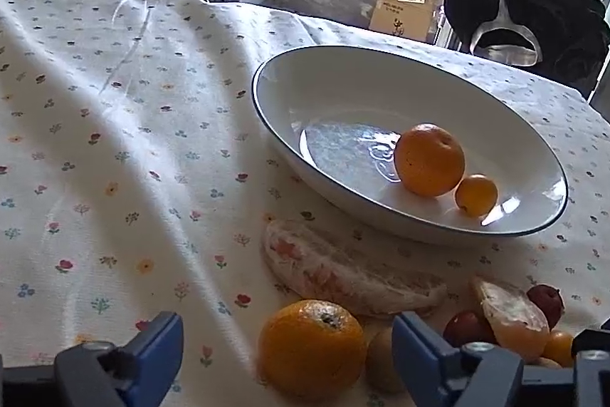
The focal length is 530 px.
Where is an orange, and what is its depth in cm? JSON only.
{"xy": [314, 349], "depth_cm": 18.1}
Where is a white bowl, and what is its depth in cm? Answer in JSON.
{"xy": [337, 107], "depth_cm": 36.4}
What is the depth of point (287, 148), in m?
0.259
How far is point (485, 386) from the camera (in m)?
0.082
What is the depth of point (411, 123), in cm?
37.5
